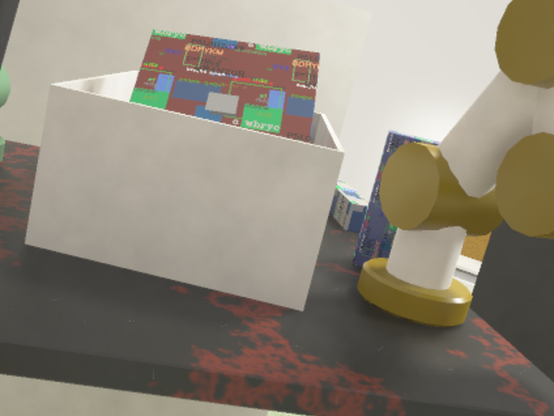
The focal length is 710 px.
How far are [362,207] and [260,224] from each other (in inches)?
17.17

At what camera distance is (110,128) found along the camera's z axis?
701 mm

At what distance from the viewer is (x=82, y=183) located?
0.71 meters

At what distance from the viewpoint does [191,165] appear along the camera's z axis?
2.322 feet

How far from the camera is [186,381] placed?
0.56m

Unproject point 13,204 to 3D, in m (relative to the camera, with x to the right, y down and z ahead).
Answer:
(-0.322, -0.004, 0.848)

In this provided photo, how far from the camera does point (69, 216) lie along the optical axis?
0.72 meters

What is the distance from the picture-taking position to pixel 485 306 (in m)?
1.39

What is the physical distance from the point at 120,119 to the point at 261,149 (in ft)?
0.47

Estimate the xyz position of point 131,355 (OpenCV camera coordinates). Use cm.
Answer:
(-11.4, 11.6, 55.2)

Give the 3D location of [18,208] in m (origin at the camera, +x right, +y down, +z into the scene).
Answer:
(-0.312, 0.001, 0.839)

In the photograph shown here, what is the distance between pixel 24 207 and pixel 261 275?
0.32 metres

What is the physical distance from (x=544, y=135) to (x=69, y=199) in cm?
46.4

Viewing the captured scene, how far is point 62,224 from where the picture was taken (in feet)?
2.37

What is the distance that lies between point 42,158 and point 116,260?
0.13 meters

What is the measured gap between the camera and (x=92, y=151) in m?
0.71

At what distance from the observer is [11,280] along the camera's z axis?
0.63 metres
